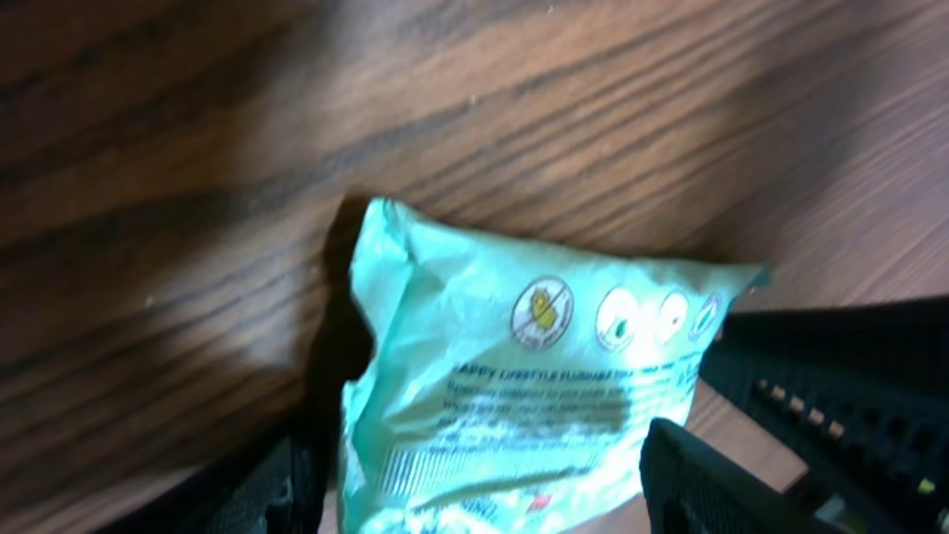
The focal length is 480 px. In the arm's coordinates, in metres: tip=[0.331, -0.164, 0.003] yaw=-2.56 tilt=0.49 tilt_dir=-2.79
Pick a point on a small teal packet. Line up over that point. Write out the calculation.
Small teal packet: pixel (544, 338)
Where the gripper would land: (470, 438)
Gap right in the image ≈ 0.015 m
Gap up in the image ≈ 0.021 m
Image right, in the arm's axes = (cos(yaw), sin(yaw)) = (cos(-2.56), sin(-2.56)) = (-0.836, -0.549)
Image up, in the arm's axes = (-sin(yaw), cos(yaw)) = (0.549, -0.836)
Move = gap right × image right + gap up × image up = 0.015 × (-0.836, -0.549) + 0.021 × (0.549, -0.836) = (-0.001, -0.026) m
Target = tip + move = (0.331, -0.164) + (-0.001, -0.026) = (0.330, -0.190) m
Length of the move = √((-0.001)² + (-0.026)²) = 0.026 m
Lined up before the move (within 0.02 m)? 0.026 ≥ 0.02, so no
